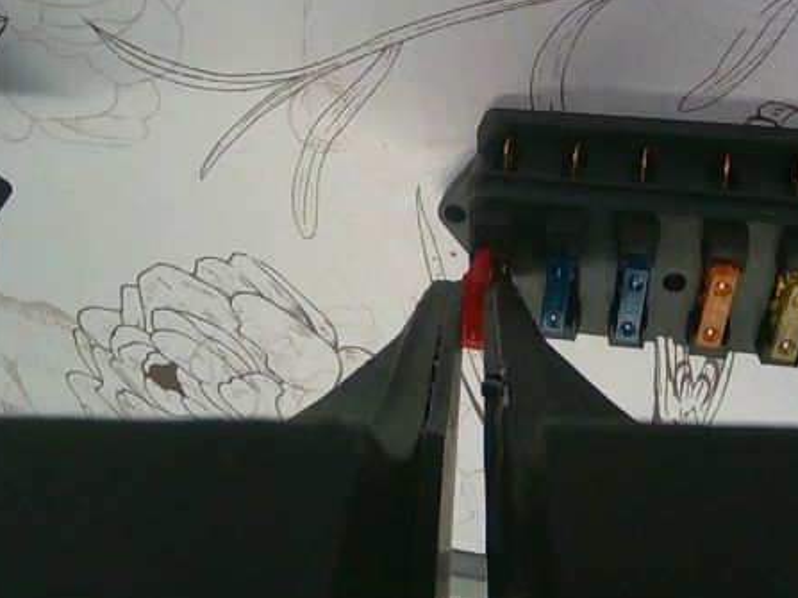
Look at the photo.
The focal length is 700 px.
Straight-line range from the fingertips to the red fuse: 0.009m.
